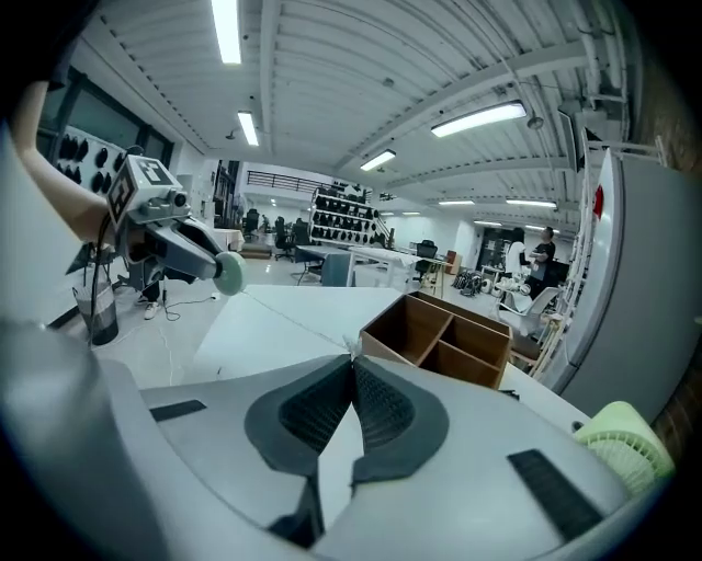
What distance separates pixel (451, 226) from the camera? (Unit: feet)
15.1 ft

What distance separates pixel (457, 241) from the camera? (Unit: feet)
15.1 ft

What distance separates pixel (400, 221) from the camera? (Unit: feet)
16.3 ft

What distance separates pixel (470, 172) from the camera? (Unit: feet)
8.9 ft

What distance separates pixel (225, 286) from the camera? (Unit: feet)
0.5 ft

